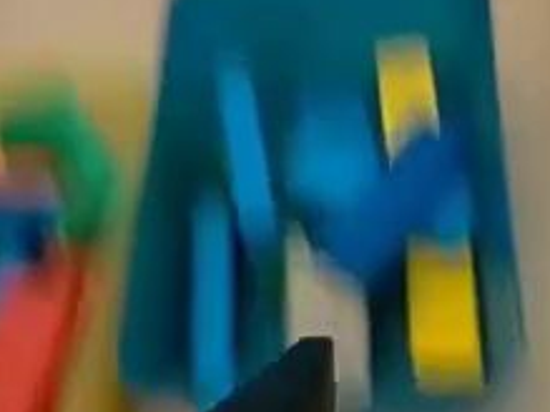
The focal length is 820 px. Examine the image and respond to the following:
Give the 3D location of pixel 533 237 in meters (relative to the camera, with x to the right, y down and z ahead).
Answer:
(0.108, 0.013, 0.327)

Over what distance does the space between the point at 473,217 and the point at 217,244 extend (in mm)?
98

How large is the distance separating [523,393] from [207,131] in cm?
16.5

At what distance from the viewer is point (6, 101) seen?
334mm

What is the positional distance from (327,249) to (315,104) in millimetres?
94

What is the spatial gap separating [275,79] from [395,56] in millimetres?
56

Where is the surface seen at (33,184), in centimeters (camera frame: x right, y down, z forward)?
(-9.3, -0.8, 33.3)

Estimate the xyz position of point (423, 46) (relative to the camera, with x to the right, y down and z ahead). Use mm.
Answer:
(66, -70, 355)

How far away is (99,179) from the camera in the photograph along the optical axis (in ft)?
0.993

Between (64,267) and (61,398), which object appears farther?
(64,267)

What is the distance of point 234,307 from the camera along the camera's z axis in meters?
0.306

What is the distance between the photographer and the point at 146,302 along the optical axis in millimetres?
279

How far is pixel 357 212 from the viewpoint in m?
0.301

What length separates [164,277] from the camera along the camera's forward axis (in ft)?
0.966

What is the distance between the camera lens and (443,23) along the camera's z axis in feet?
1.129

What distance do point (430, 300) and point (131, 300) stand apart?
0.106 m

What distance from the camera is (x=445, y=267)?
29.9 cm

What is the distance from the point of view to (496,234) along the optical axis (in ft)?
0.920

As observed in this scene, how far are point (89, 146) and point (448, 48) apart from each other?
15.6cm
